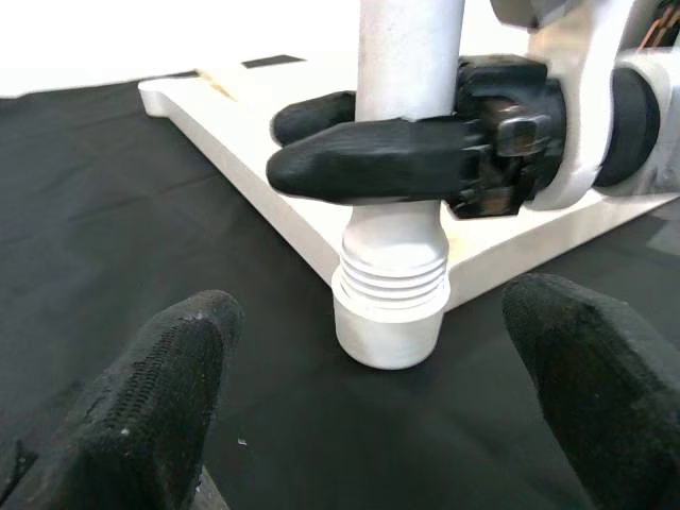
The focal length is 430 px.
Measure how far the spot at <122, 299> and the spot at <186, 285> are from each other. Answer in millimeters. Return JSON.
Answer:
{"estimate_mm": 38}
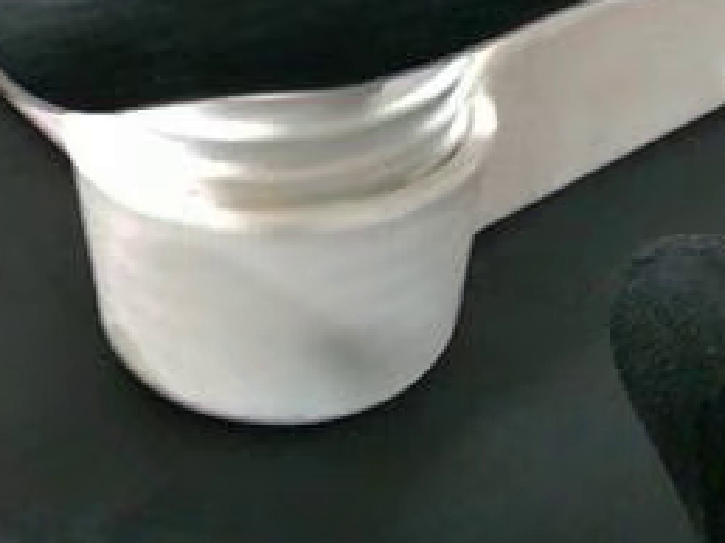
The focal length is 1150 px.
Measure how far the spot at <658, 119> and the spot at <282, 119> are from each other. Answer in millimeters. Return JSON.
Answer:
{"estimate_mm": 115}
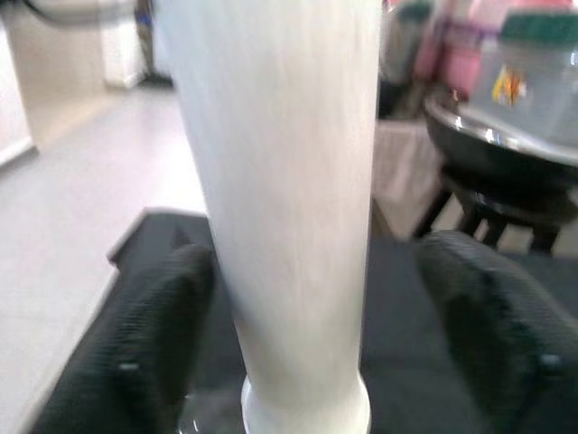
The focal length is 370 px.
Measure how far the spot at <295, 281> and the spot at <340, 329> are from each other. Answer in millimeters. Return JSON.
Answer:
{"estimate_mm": 22}
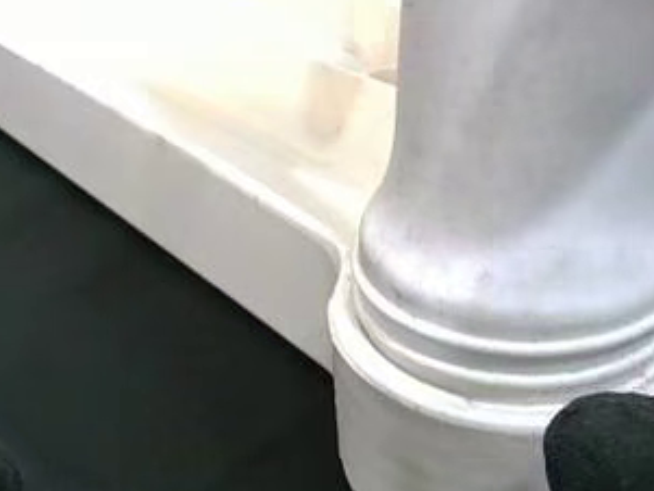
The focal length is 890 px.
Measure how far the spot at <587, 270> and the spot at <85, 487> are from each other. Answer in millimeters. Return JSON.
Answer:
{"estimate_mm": 110}
